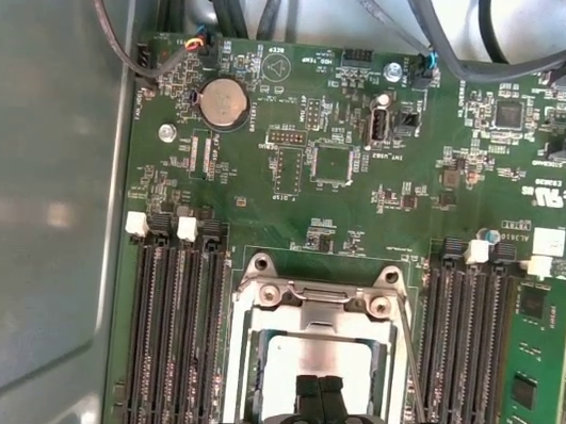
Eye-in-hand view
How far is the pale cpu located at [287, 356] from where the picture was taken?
17.1 centimetres or so.
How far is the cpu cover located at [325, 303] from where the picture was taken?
17.4 centimetres or so.
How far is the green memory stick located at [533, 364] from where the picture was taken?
15.4 centimetres or so.
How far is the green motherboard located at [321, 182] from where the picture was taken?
18.3 centimetres or so.
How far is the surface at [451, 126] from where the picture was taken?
18.2 centimetres or so.
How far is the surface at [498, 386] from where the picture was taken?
17.0 centimetres or so.
